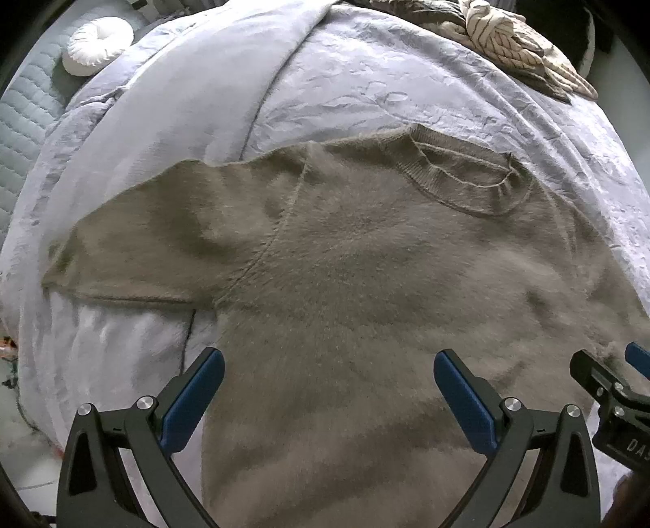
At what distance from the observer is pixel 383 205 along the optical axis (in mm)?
211

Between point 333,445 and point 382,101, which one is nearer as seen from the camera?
point 333,445

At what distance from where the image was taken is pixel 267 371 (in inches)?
7.18

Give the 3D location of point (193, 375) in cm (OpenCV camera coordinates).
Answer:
(-5.4, 4.1, 8.6)

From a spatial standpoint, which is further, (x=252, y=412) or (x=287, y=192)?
(x=287, y=192)

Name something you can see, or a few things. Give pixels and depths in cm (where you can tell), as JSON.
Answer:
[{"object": "fuzzy taupe short-sleeved sweater", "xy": [345, 264], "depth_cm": 20.0}, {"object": "pale lavender bedspread", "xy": [365, 81], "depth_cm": 25.1}, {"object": "round white cushion", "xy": [97, 44]}]

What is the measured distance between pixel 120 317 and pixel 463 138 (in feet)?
1.323

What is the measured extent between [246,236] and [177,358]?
128 mm

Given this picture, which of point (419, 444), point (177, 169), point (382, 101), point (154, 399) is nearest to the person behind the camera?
point (154, 399)

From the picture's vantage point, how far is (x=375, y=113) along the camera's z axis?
237 mm

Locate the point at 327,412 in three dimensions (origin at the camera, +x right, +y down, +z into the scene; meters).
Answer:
(0.001, 0.103, 0.171)

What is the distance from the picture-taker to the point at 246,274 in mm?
201

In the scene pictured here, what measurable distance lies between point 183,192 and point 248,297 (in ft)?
0.385

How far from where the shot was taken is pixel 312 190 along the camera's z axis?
0.222m

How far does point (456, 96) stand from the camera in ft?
0.744

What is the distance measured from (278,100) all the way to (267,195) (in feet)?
0.470

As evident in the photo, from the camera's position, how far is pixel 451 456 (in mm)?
146

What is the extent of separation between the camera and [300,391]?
0.176 m
